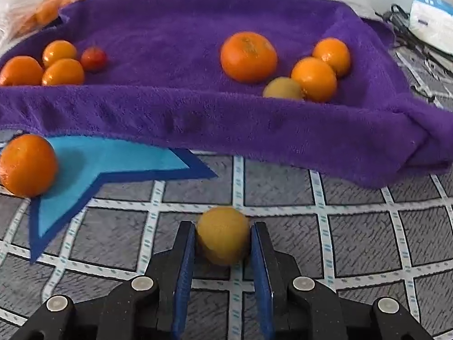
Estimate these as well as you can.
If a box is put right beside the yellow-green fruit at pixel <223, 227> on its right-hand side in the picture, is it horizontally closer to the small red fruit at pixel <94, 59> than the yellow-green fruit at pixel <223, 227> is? No.
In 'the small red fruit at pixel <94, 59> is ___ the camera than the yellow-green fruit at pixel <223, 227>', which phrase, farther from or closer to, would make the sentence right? Farther from.
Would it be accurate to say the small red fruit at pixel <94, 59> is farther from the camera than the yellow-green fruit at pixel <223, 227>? Yes.
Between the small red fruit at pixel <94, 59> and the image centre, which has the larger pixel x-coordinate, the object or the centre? The centre.
